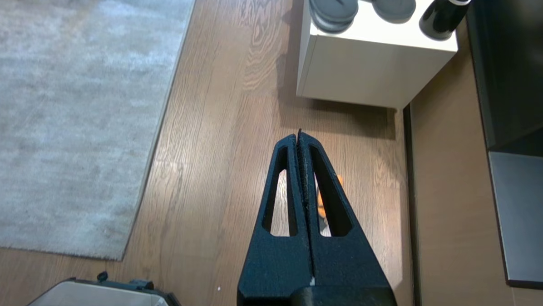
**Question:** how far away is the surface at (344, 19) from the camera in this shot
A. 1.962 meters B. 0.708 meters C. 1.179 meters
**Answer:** B. 0.708 meters

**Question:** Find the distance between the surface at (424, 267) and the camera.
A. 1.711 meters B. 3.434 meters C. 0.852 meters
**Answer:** C. 0.852 meters

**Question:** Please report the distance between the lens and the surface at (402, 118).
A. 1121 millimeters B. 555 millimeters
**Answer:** A. 1121 millimeters

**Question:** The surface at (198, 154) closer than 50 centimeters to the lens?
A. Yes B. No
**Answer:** B. No

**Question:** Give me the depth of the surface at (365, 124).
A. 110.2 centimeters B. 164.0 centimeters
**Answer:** A. 110.2 centimeters

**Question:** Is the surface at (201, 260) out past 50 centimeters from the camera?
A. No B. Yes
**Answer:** B. Yes

